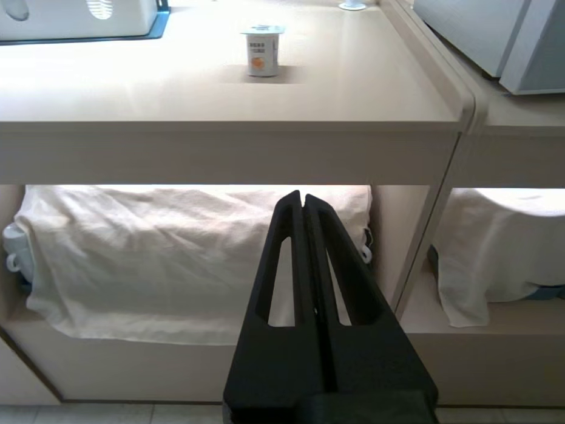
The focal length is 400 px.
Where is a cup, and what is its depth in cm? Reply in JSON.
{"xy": [262, 51], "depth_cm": 54.9}
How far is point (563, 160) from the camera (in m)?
0.512
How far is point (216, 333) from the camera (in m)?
0.834
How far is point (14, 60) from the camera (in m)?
0.633
